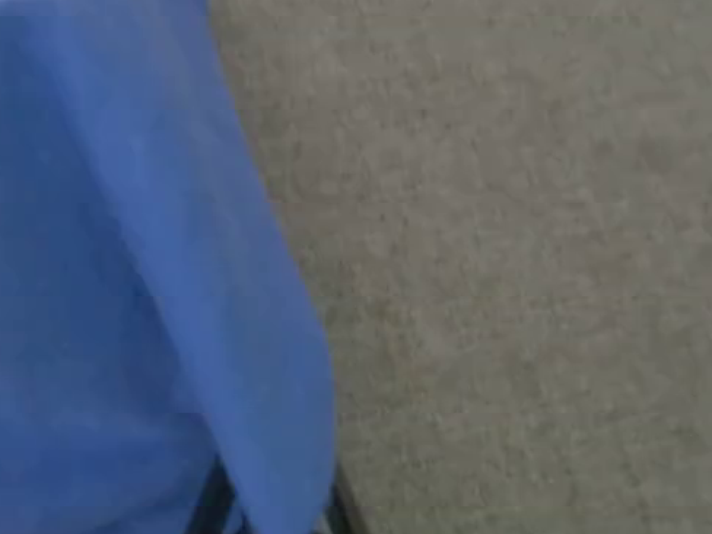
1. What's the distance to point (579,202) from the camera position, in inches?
6.0 in, roughly.
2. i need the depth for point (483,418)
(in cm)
That's 12.9 cm.
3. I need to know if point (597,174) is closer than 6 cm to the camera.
No.
